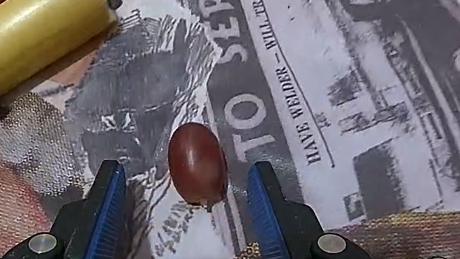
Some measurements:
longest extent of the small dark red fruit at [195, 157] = 2.9 centimetres
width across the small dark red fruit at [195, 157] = 1.9 centimetres
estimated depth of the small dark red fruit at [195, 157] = 12.2 centimetres
